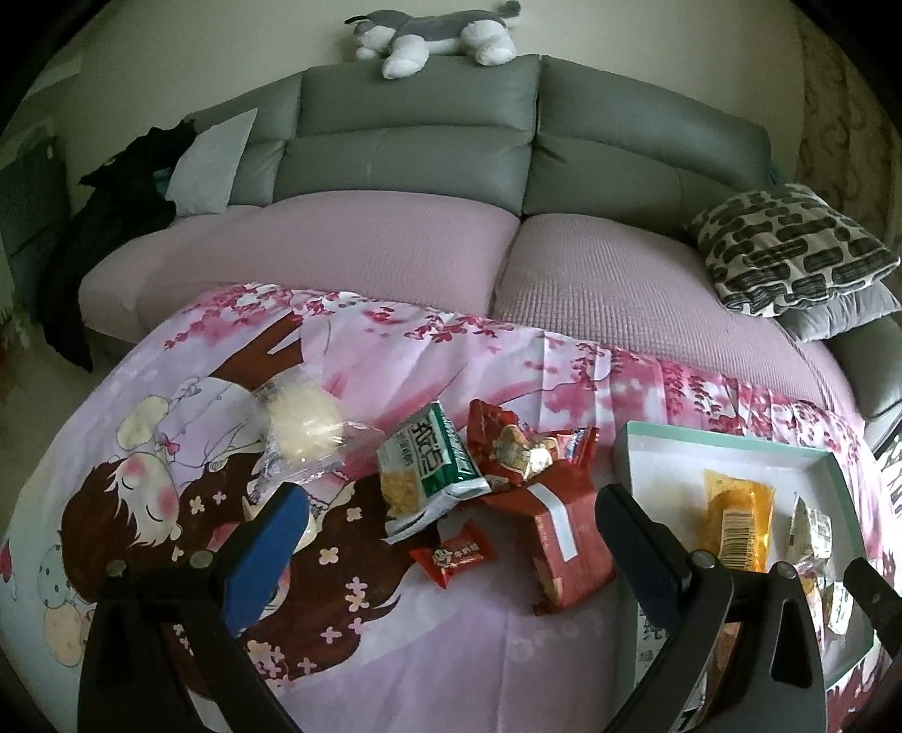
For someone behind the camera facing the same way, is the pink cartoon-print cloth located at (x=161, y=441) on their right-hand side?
No
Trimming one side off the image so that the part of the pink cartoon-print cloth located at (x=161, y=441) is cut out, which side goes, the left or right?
Left
